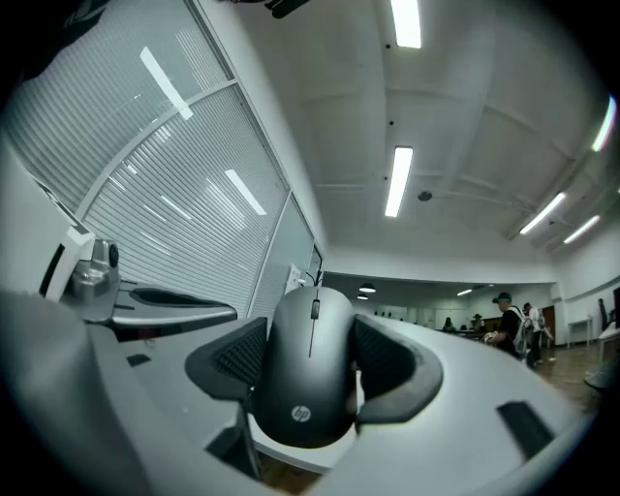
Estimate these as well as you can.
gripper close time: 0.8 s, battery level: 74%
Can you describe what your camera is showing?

A dark HP computer mouse sits between the black pads of my gripper, with blinds-covered windows on the left and people in a large, brightly lit room in the background.

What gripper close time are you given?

0.8 s

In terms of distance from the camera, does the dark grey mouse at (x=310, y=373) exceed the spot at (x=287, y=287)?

no

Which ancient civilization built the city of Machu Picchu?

The Inca civilization built Machu Picchu in the 15th century.

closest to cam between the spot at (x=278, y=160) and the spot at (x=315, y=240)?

the spot at (x=278, y=160)

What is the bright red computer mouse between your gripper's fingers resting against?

The mouse is dark grey, not red.

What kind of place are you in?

A large indoor room with ceiling strip lights.

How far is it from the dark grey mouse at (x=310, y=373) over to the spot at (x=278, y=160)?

roughly 4.7 ft

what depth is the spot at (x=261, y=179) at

roughly 3.5 ft

